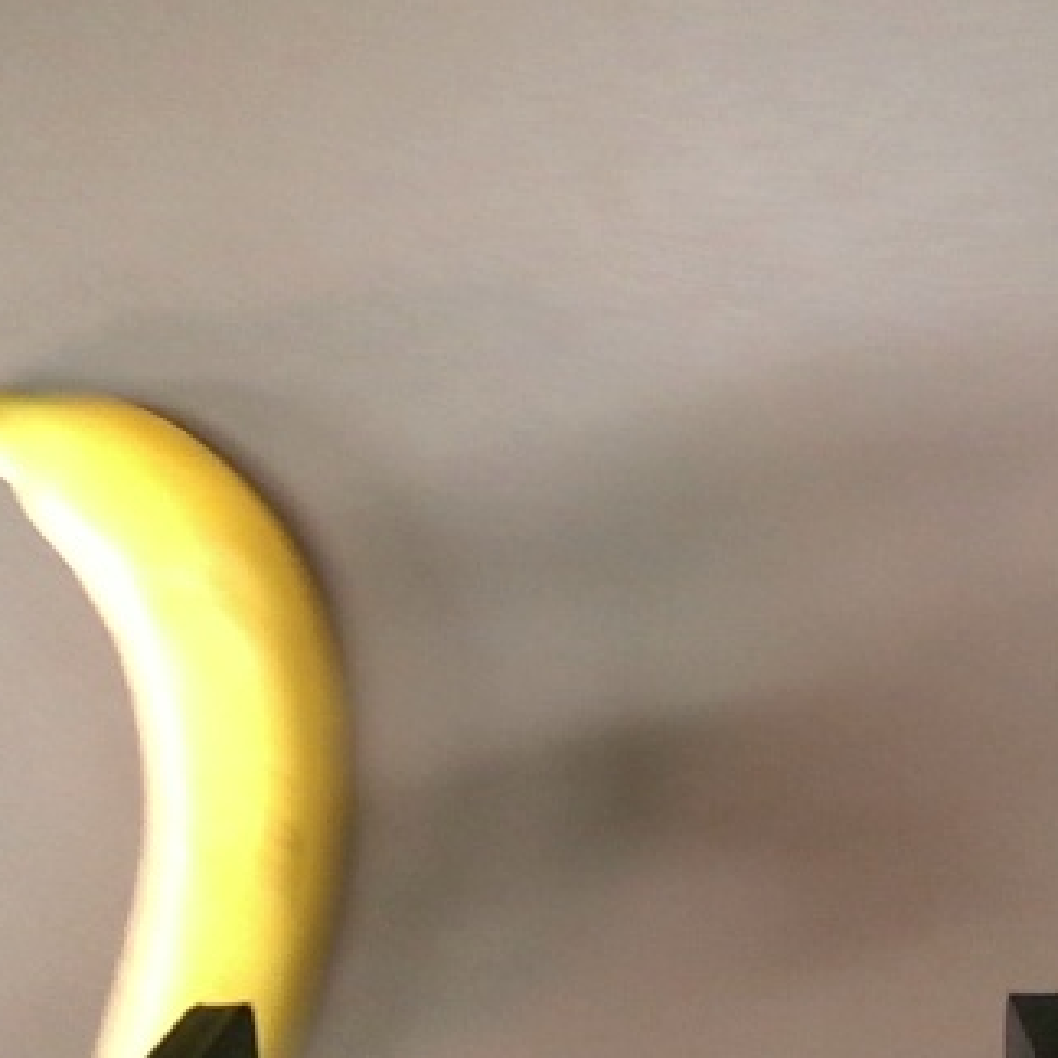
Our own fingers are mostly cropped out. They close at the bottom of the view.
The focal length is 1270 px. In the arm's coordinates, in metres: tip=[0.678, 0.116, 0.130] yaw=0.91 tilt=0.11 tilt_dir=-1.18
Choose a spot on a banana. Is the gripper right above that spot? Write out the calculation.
Banana: at (204, 700)
Where the gripper would land: (703, 717)
Gap right in the picture ≈ -0.105 m
Gap up in the picture ≈ 0.012 m
Picture right, in the arm's axes = (cos(yaw), sin(yaw)) = (cos(0.91), sin(0.91)) = (0.614, 0.790)
Picture up, in the arm's axes = (-sin(yaw), cos(yaw)) = (-0.790, 0.614)
Move = gap right × picture right + gap up × picture up = -0.105 × (0.614, 0.790) + 0.012 × (-0.790, 0.614) = (-0.074, -0.076) m
Goal = tip + move = (0.678, 0.116) + (-0.074, -0.076) = (0.604, 0.040) m
Distance to move = √((-0.074)² + (-0.076)²) = 0.106 m
Lined up (within 0.02 m)? 0.106 ≥ 0.02, so no
